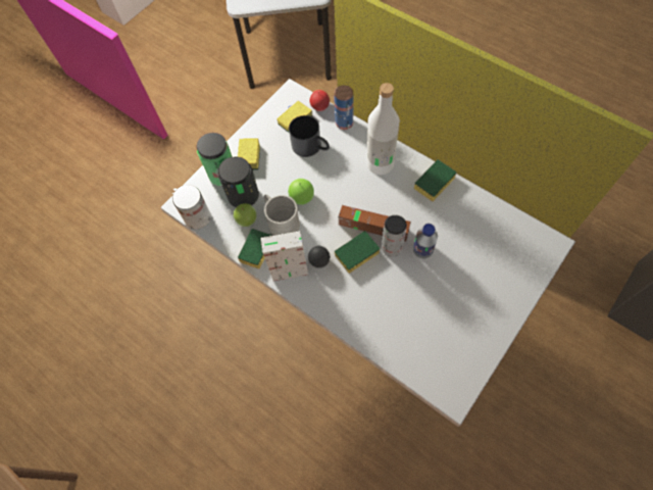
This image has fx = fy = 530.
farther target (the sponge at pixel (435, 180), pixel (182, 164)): Pixel (182, 164)
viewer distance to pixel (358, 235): 136 centimeters
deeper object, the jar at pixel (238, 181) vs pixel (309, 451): Pixel (309, 451)
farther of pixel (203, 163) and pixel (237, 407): Pixel (237, 407)
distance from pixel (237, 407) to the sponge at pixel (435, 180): 114 centimeters
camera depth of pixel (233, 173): 134 centimeters
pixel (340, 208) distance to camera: 143 centimeters
